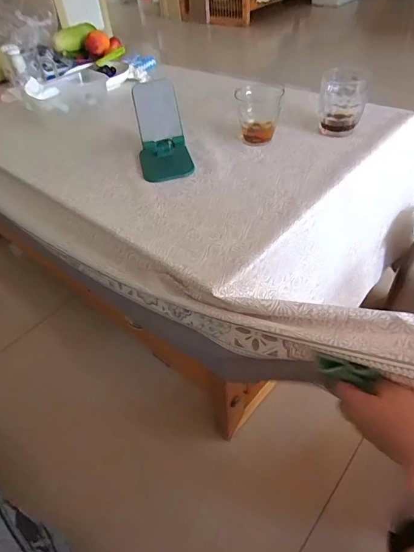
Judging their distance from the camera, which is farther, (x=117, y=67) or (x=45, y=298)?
(x=45, y=298)

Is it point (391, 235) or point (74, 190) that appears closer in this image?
point (74, 190)

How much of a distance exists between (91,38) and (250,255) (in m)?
0.989

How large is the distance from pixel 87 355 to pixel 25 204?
501 mm

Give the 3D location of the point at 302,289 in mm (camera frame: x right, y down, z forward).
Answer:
(147, 20, 586)

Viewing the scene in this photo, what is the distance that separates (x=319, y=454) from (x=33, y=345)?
0.717m

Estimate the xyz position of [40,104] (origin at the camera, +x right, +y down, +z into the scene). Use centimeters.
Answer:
(-34.7, -35.8, 77.4)

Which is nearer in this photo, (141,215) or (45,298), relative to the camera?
(141,215)

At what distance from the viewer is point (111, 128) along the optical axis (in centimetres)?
79.3

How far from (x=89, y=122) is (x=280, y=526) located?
2.924 feet

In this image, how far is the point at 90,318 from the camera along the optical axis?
1.070 meters

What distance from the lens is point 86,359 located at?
101.2cm

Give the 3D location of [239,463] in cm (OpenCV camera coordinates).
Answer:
(6.5, 37.6, 75.2)

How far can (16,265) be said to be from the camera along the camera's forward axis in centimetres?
134.3

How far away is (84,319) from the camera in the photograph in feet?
3.471

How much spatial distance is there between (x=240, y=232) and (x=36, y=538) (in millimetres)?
479

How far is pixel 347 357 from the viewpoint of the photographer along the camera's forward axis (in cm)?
39.0

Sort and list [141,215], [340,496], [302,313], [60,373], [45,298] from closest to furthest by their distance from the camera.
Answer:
[302,313], [141,215], [340,496], [60,373], [45,298]

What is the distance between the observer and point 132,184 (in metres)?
0.622

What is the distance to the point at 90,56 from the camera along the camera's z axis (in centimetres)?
111.9

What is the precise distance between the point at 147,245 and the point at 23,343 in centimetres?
61.0

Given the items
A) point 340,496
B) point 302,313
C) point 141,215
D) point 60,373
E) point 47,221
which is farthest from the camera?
point 60,373

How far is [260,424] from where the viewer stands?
78.6 centimetres
